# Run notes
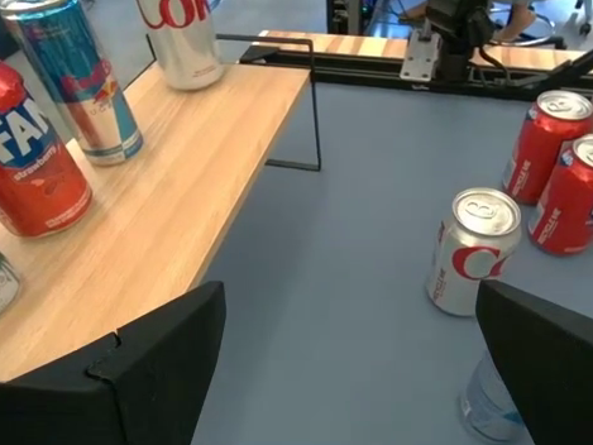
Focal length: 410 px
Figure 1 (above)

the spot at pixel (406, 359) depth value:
0.381 m
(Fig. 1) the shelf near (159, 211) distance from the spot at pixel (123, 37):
3.136 m
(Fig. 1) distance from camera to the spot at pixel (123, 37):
2.957 m
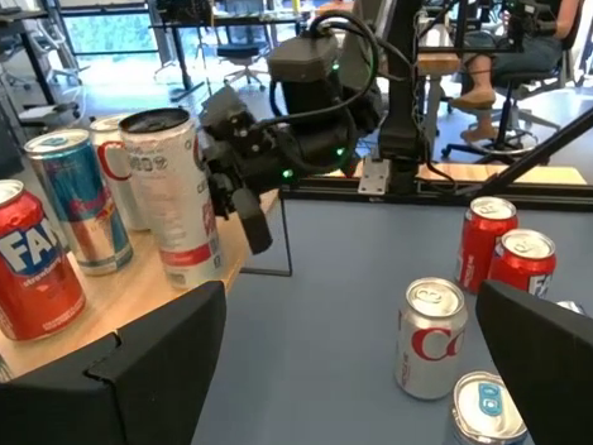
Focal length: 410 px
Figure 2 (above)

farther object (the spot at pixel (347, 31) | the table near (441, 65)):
The table near (441, 65)
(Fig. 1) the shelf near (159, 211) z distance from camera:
0.335 m
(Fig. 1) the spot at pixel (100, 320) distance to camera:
0.267 m
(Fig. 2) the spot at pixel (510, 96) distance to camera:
2.446 m
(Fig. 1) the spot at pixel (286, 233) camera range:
0.504 m
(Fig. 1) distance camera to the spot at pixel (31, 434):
0.045 m
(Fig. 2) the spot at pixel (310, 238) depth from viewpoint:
0.714 m
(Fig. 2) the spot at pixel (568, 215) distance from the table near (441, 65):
1.369 m
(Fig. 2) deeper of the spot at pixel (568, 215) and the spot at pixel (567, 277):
The spot at pixel (568, 215)
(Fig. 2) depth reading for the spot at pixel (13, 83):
3.815 m
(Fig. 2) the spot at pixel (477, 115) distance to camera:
2.514 m
